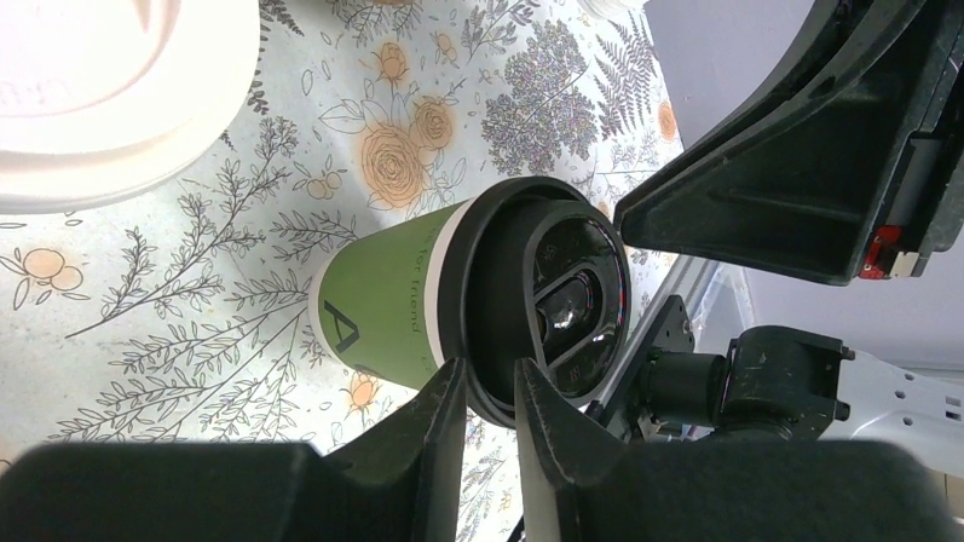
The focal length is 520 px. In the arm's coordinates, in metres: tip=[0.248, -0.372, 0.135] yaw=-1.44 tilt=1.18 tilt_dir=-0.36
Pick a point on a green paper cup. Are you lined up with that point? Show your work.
Green paper cup: at (396, 297)
Where the gripper would land if lowered vertically: (484, 361)
Error right in the picture ≈ -0.005 m
Error up in the picture ≈ 0.020 m
Picture right, in the arm's axes = (cos(yaw), sin(yaw)) = (cos(-1.44), sin(-1.44)) = (0.130, -0.991)
Picture up, in the arm's axes = (-sin(yaw), cos(yaw)) = (0.991, 0.130)
Move = error right * picture right + error up * picture up = -0.005 * (0.130, -0.991) + 0.020 * (0.991, 0.130) = (0.019, 0.008) m
New position = tip + move = (0.248, -0.372) + (0.019, 0.008) = (0.267, -0.364) m
Distance to move = sqrt(0.019^2 + 0.008^2) = 0.021 m
Lined up (within 0.02 m)? 0.021 >= 0.02, so no
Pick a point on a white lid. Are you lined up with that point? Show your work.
White lid: at (117, 75)
Where the gripper would land if lowered vertically: (484, 361)
Error right in the picture ≈ -0.092 m
Error up in the picture ≈ 0.051 m
Picture right, in the arm's axes = (cos(yaw), sin(yaw)) = (cos(-1.44), sin(-1.44)) = (0.130, -0.991)
Picture up, in the arm's axes = (-sin(yaw), cos(yaw)) = (0.991, 0.130)
Move = error right * picture right + error up * picture up = -0.092 * (0.130, -0.991) + 0.051 * (0.991, 0.130) = (0.039, 0.098) m
New position = tip + move = (0.248, -0.372) + (0.039, 0.098) = (0.287, -0.274) m
Distance to move = sqrt(0.039^2 + 0.098^2) = 0.105 m
Lined up (within 0.02 m)? 0.105 >= 0.02, so no
